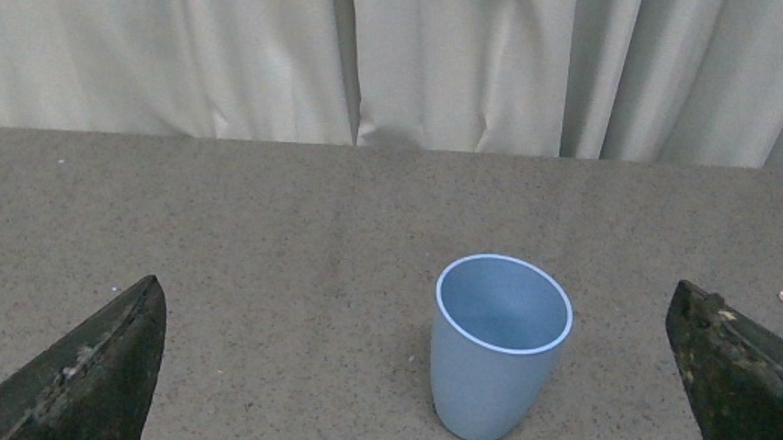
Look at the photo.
the cup offset above or below gripper aim (wrist camera) (inches; count up as positive) = -7.9
left or right from the gripper to the cup = right
fingers to the cup forward along the gripper's axis (inches) = 8.6
